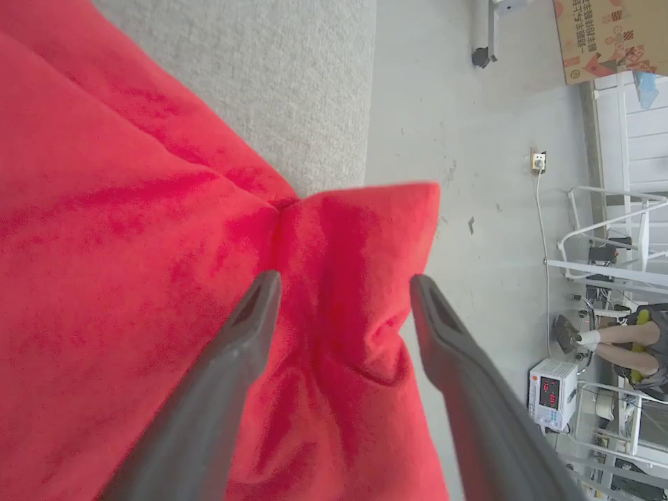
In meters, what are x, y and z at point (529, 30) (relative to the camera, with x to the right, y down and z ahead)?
(0.872, -0.980, 1.509)

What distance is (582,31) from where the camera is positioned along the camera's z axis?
170.8 centimetres

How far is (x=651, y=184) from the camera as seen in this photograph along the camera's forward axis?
219.4 centimetres

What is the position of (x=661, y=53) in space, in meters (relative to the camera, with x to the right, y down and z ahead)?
(1.631, -0.983, 1.643)

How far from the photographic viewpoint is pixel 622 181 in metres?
2.285

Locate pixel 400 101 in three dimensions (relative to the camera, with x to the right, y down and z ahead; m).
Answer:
(0.169, -0.375, 0.867)

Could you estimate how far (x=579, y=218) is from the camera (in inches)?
82.20

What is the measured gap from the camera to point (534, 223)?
154.6 centimetres

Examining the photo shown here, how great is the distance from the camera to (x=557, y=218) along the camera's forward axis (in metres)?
1.774

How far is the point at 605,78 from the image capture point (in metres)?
2.059

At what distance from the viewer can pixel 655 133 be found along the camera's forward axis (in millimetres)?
2076

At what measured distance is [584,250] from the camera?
215.6 centimetres
